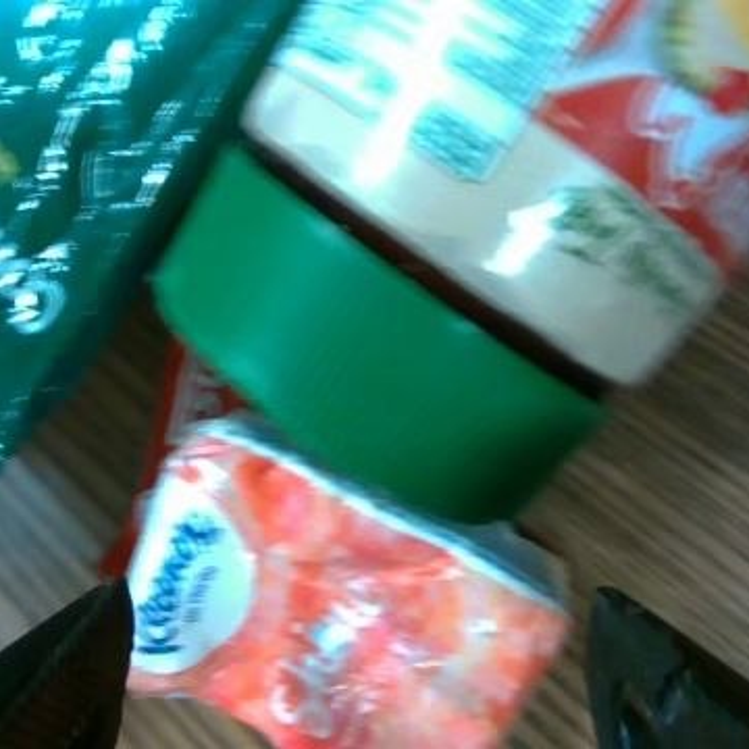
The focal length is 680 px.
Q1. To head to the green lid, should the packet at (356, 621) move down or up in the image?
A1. up

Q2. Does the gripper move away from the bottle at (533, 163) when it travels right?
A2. no

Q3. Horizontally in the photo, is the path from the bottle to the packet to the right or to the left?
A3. left

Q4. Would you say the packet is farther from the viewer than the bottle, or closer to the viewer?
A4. farther

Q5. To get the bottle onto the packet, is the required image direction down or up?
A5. down

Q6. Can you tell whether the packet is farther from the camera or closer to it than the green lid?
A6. farther

